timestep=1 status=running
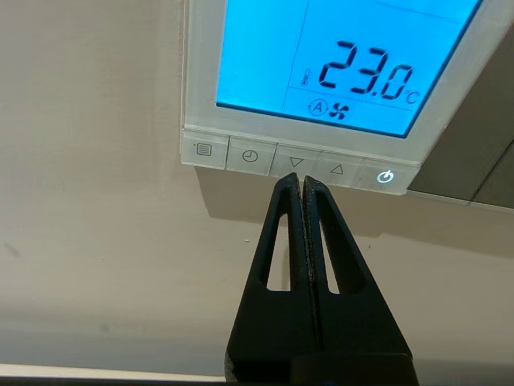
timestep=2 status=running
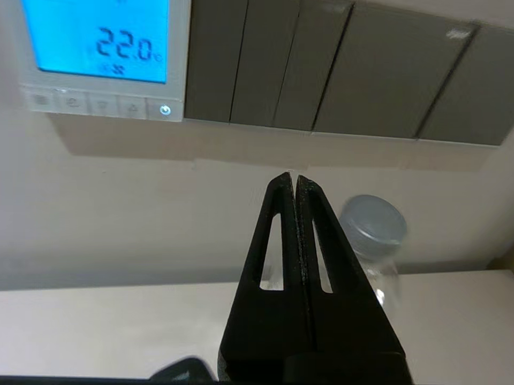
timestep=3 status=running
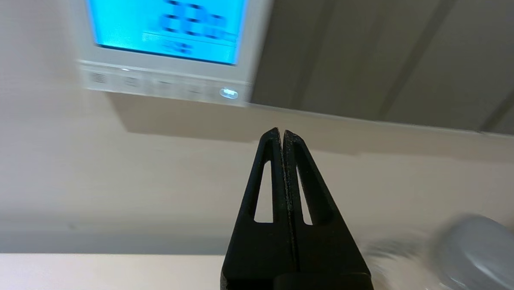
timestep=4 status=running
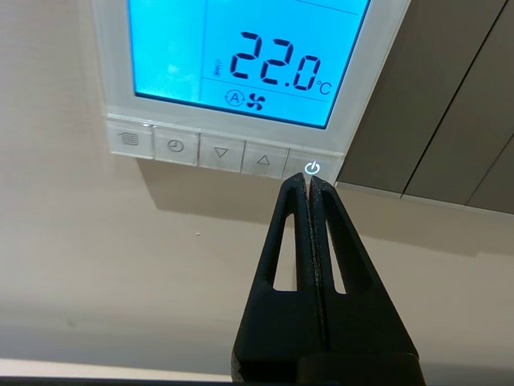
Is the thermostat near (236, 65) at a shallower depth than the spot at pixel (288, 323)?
No

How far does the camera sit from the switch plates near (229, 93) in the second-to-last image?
Approximately 6.1 inches

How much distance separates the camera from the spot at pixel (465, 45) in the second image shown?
Approximately 8.6 inches

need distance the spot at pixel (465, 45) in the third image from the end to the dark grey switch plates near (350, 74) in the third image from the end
Approximately 3.0 inches

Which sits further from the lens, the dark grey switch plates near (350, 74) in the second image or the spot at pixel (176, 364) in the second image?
The spot at pixel (176, 364) in the second image

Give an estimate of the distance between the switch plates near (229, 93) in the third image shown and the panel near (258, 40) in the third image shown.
Approximately 1.3 inches

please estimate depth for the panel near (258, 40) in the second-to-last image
Approximately 5.3 inches

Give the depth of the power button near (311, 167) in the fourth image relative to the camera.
Approximately 5.1 inches

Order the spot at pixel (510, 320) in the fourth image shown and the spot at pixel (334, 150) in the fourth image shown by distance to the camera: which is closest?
The spot at pixel (334, 150) in the fourth image shown

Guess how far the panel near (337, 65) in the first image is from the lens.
Approximately 3.9 inches

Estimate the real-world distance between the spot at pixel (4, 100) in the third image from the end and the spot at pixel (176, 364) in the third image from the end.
Approximately 8.5 inches

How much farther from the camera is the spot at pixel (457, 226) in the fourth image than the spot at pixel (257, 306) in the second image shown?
3.7 inches

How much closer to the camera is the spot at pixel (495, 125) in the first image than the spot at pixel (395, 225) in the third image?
7.7 inches

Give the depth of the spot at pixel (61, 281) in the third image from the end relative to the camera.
Approximately 13.0 inches

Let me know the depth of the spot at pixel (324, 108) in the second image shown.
Approximately 8.9 inches

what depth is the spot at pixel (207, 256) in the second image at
Approximately 13.5 inches

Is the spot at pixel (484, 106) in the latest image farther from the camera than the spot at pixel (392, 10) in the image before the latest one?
No

